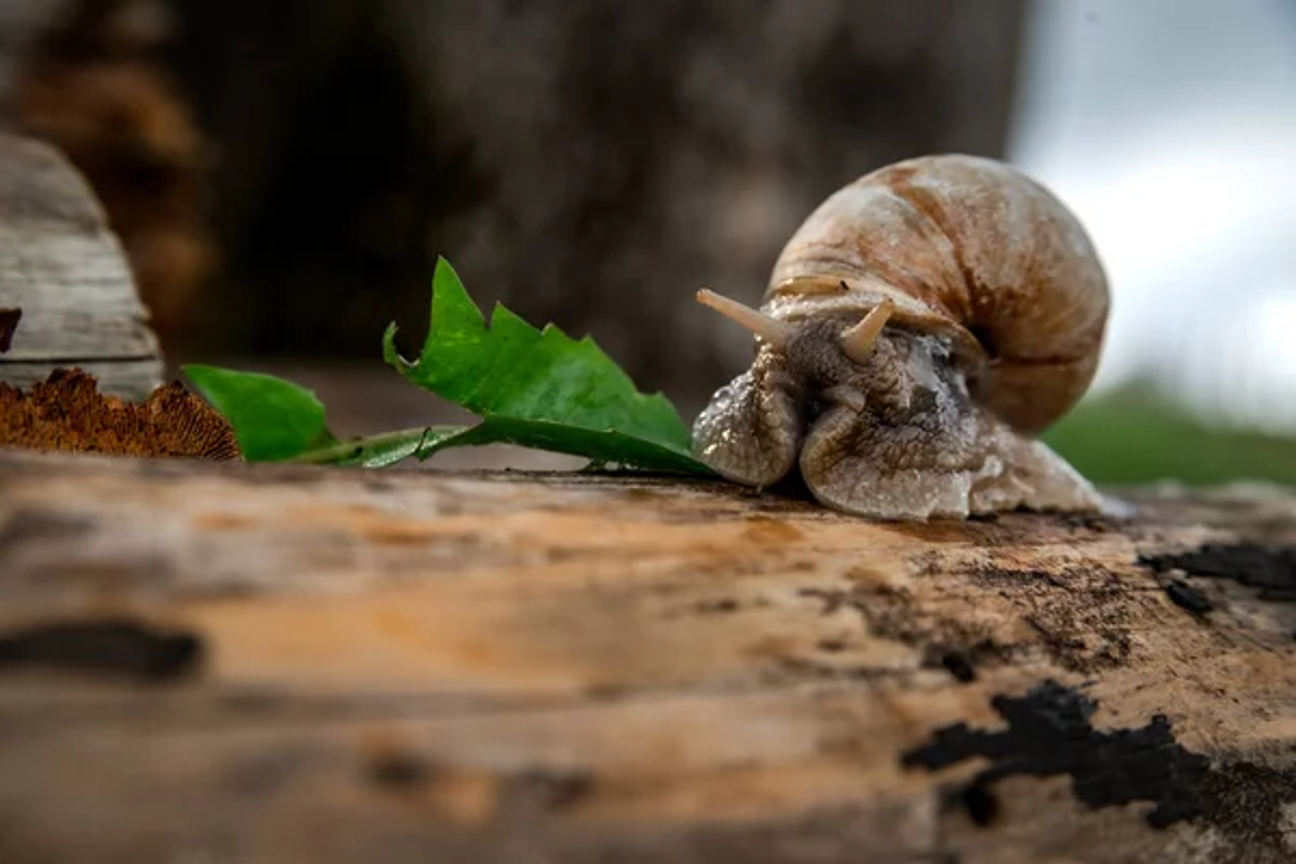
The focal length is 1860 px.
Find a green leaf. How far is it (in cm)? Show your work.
Location: (538, 385)
Opposite edges: (392, 325), (707, 471)
Apparent size = sqrt((707 - 392)^2 + (471 - 325)^2) = 347 px
Real size: about 3.9 cm
Depth = focal length * real size / apparent size = 1860 * 3.9 / 347 = 20.9 cm
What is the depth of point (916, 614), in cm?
17.7
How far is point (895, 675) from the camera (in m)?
0.168
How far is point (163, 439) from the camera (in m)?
0.194
